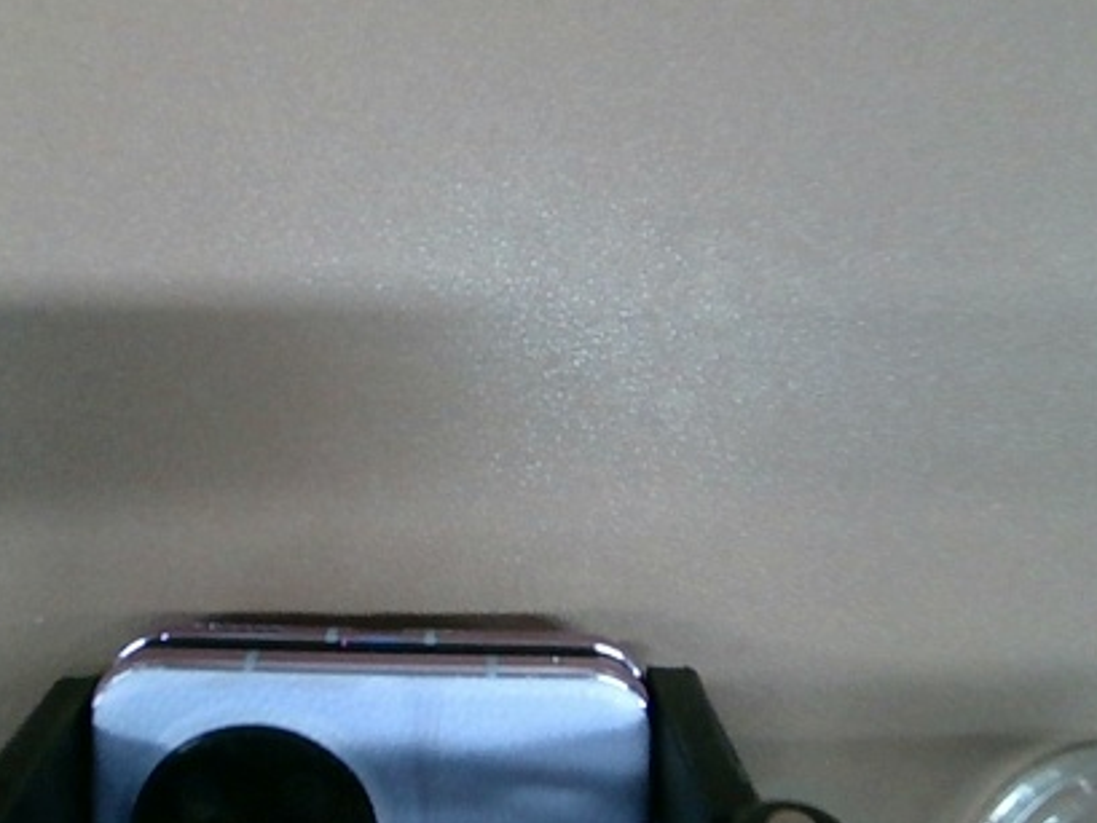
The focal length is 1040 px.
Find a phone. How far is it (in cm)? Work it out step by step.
Pixel: (366, 789)
Opposite edges: (95, 790), (647, 790)
Span in pixels = 647 - 95 = 552 px
Physical span ≈ 7.0 cm
Distance from the camera = focal length × physical span / span in pixels = 1040 × 7.0 / 552 = 13.2 cm
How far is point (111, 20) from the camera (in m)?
0.155
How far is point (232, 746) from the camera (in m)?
0.127
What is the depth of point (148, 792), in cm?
12.7
